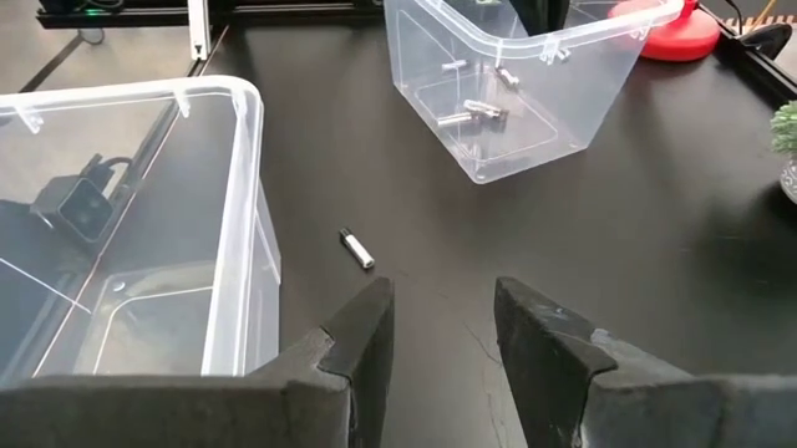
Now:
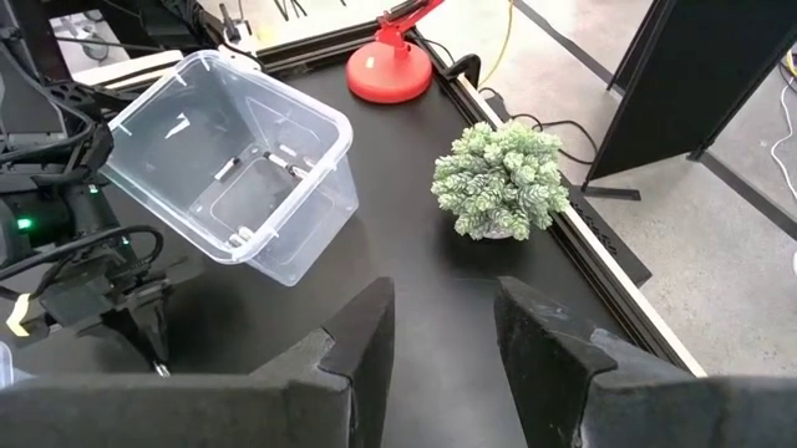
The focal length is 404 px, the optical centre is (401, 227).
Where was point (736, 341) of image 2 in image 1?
out of view
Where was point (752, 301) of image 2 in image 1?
out of view
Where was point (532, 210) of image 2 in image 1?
out of view
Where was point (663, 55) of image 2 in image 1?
out of view
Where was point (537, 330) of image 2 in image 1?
on the gripper
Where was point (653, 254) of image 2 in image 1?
out of view
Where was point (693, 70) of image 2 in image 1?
out of view
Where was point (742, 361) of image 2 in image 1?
out of view
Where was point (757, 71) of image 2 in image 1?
out of view
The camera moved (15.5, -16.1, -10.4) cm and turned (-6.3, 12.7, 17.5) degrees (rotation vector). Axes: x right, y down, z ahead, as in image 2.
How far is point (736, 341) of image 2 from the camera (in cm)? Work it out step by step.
Same point in image 1: out of view, so can't triangulate
Depth ~ 127.2 cm
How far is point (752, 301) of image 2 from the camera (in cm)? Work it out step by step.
Same point in image 1: out of view, so can't triangulate
Depth ~ 134.6 cm
